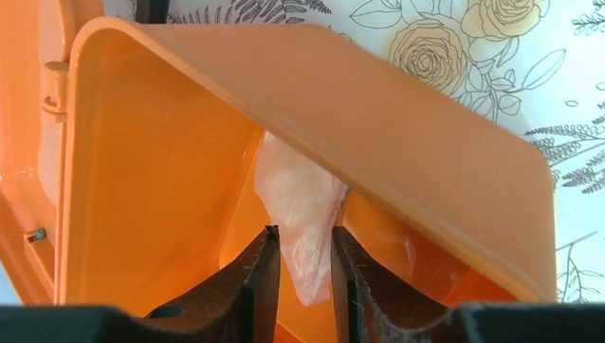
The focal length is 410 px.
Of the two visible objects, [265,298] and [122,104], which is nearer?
[265,298]

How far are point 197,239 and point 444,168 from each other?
195 mm

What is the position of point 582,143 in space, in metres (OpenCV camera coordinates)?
(0.120, -0.012, 0.173)

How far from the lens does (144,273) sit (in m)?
0.233

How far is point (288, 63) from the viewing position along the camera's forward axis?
13.5 centimetres

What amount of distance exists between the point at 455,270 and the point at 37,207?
286 mm

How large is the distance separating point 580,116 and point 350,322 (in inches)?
5.74

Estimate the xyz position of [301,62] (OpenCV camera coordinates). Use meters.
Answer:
(0.000, -0.037, 0.141)

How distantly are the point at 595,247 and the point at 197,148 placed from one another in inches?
7.59

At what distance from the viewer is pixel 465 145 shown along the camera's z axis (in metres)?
0.136

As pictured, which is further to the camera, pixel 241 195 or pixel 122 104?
pixel 241 195

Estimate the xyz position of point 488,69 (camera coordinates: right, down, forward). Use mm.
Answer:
(83, -45, 183)

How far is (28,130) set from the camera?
0.941ft

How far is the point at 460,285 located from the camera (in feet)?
0.707

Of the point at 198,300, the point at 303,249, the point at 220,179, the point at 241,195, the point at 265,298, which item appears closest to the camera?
the point at 198,300

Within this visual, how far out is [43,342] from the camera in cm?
3.2

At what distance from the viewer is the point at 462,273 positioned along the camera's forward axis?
212mm

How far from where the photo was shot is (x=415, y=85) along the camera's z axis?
0.587ft

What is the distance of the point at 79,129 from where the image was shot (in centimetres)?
14.1

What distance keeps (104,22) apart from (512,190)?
0.415 ft

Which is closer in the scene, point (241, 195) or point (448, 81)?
point (448, 81)

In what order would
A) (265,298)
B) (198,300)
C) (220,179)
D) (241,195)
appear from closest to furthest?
1. (198,300)
2. (265,298)
3. (220,179)
4. (241,195)

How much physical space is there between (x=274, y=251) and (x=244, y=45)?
67mm
